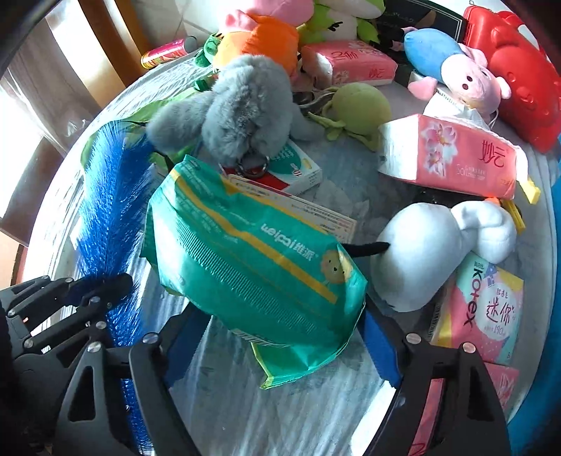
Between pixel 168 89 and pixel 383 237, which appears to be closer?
pixel 383 237

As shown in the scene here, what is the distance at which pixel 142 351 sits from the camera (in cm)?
6.0

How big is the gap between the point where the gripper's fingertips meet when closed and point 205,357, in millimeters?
82

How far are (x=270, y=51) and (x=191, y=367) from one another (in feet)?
1.107

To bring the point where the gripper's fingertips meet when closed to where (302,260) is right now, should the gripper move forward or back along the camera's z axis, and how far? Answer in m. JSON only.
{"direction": "back", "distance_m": 0.035}

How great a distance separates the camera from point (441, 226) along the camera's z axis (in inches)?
3.72

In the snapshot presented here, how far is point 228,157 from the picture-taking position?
0.148 metres

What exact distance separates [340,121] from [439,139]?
0.109 m

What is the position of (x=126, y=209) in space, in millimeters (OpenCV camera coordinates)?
(-127, -23, 144)

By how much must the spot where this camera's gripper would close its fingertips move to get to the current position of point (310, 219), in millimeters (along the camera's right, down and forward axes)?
(19, -48, 15)

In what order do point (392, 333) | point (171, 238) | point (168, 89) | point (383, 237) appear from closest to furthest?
point (392, 333) < point (171, 238) < point (383, 237) < point (168, 89)

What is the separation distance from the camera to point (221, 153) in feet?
0.482

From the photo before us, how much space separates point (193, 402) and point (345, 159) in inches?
10.09

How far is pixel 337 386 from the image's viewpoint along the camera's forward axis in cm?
12.3

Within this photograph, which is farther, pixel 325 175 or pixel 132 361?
pixel 325 175

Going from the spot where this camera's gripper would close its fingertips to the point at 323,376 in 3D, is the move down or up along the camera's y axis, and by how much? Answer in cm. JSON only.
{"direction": "down", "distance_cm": 6.1}

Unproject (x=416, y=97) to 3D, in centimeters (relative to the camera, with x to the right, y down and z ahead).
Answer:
(20.6, -21.1, 22.6)

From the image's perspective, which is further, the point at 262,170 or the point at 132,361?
the point at 262,170

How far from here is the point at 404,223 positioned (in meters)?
0.106

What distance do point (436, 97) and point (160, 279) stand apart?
0.724 feet

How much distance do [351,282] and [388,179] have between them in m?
0.133

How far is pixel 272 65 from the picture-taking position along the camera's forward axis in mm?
141

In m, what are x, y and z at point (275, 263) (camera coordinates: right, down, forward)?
(-0.002, 0.011, 0.093)

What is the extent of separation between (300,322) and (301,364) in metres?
0.032

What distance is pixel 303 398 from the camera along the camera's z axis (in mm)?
122

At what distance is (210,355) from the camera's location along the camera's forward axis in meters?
0.141

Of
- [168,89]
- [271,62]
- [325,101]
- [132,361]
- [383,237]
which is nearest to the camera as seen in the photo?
[132,361]
